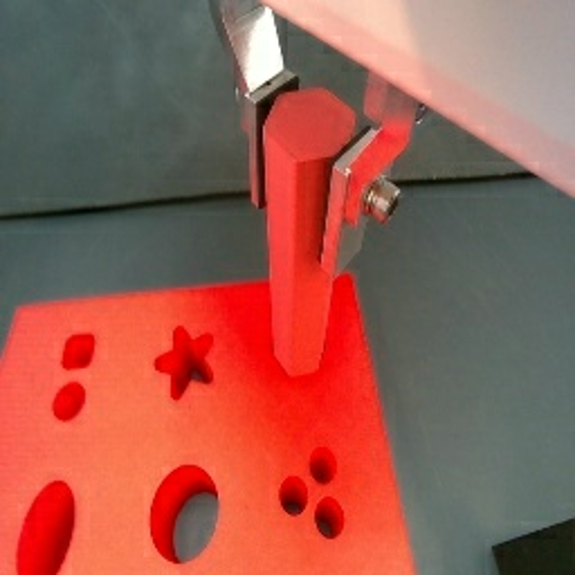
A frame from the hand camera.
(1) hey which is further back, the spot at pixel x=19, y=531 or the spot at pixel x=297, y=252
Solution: I'd go with the spot at pixel x=19, y=531.
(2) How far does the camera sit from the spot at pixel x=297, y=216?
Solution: Close to 12.8 cm.
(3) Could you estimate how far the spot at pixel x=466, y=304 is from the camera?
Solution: I'd estimate 29.8 cm.
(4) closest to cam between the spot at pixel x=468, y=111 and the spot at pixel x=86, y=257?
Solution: The spot at pixel x=468, y=111 is closer.
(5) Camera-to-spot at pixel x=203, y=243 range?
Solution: That's 32.7 cm.
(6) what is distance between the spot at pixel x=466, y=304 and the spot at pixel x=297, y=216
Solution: Estimated: 23.0 cm.
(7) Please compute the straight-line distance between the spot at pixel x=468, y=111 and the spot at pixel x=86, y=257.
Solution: I'd say 32.9 cm.
